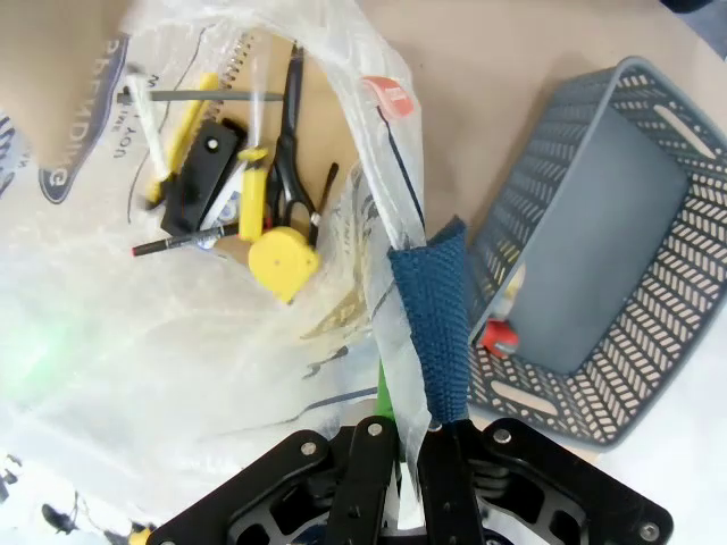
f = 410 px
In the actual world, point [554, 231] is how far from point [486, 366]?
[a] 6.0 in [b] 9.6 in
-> [a] 6.0 in
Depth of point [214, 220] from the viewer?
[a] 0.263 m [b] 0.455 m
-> [a] 0.263 m
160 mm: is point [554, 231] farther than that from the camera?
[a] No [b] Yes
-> [b] Yes
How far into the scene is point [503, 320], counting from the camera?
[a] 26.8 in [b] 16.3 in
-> [b] 16.3 in
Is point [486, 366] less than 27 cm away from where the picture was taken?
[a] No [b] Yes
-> [a] No
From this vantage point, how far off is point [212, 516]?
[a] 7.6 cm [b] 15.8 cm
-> [a] 7.6 cm
